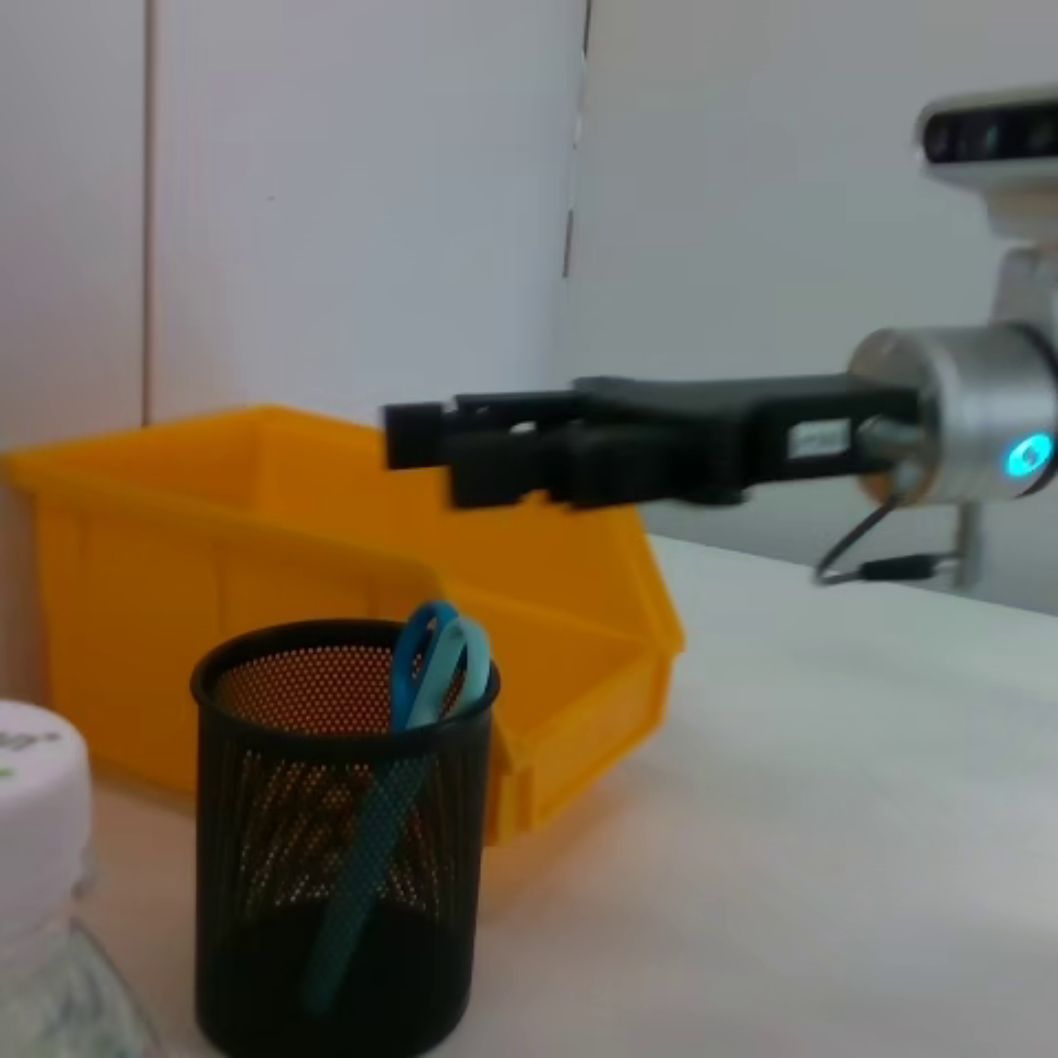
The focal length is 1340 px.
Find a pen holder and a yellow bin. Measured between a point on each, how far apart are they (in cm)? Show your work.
Pen holder: pixel (305, 772), depth ≈ 34.0 cm
Yellow bin: pixel (192, 534), depth ≈ 45.6 cm
Gap in the image plane ≈ 9.3 cm
Depth gap = 45.6 − 34.0 = 11.6 cm
Distance = √(gap in the image plane² + depth gap²) = √(9.3² + 11.6²) = 14.9 cm
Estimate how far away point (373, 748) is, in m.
0.340
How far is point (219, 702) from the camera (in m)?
0.371
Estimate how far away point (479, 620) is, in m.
0.562
